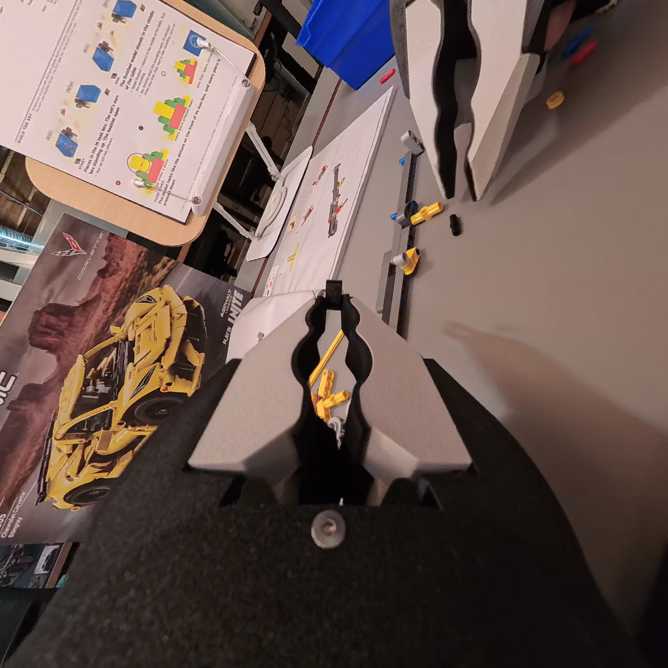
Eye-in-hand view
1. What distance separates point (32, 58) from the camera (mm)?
381 millimetres
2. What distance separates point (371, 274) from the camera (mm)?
249 millimetres
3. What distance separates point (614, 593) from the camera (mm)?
90 millimetres
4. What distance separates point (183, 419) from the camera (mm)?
74 millimetres
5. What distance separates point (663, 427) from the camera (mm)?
93 millimetres
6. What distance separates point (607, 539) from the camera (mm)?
94 millimetres
